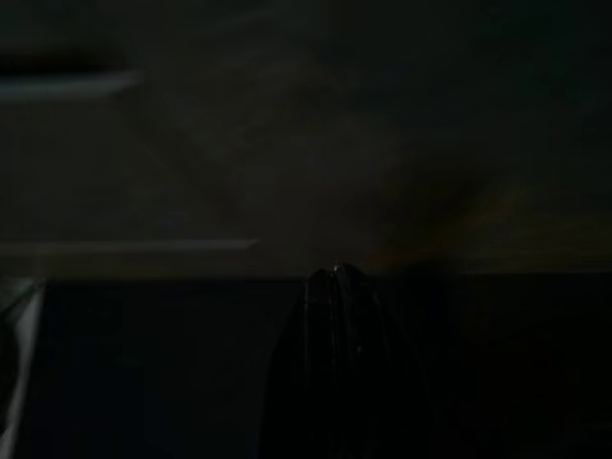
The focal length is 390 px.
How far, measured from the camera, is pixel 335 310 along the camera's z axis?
8.6 centimetres

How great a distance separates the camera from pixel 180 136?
0.181 metres

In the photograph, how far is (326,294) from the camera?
0.299 feet

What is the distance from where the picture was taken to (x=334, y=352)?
3.01 inches

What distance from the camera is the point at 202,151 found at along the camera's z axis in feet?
0.641

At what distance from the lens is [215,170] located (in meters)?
0.217
